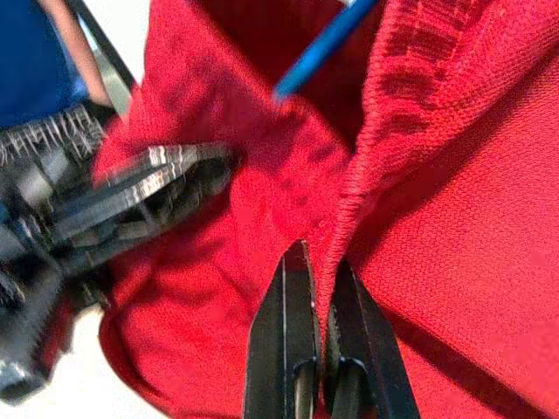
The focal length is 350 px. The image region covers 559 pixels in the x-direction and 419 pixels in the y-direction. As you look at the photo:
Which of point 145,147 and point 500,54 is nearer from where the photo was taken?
point 500,54

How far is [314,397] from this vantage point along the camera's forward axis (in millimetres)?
65

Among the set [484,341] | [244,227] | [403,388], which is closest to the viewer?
[403,388]

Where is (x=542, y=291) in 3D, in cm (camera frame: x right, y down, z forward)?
(6.4, 2.1, 8.6)

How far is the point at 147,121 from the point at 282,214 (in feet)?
0.172

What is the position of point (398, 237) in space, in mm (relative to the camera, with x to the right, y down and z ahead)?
(32, 9, 96)

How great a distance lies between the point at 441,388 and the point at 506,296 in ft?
0.106

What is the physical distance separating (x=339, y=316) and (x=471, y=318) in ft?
0.138

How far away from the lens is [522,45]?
7.2 cm

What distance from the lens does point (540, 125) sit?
0.086 meters

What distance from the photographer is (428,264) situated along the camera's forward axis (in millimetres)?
93

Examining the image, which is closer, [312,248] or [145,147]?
[312,248]

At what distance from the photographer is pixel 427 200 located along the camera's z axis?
94 mm

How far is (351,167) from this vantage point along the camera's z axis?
70 mm

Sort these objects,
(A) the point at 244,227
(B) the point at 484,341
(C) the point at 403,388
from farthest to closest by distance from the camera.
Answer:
(A) the point at 244,227, (B) the point at 484,341, (C) the point at 403,388

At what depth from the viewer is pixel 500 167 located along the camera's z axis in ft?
0.297

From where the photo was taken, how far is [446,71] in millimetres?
77

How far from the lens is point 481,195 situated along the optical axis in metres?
0.092

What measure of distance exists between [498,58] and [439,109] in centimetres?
1.5

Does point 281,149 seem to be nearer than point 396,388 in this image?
No

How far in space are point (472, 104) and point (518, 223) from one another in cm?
3.4

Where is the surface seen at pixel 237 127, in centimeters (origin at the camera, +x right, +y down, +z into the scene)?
(-1.3, -2.3, 10.6)
